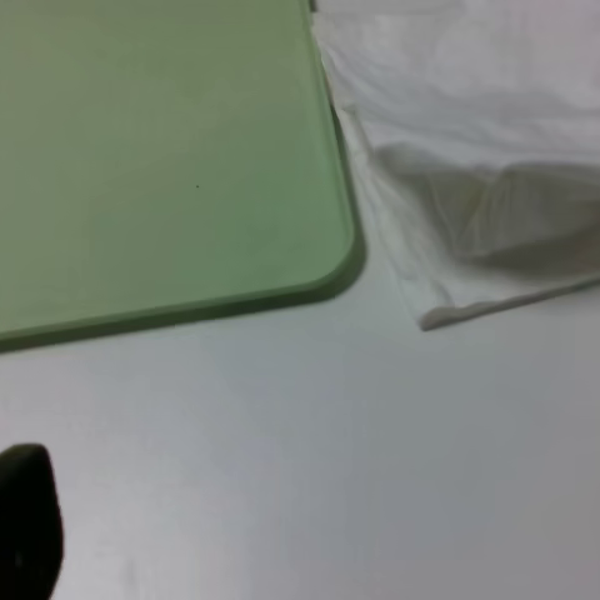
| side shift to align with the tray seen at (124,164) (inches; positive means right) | -5.1 |
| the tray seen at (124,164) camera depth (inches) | 17.8 |
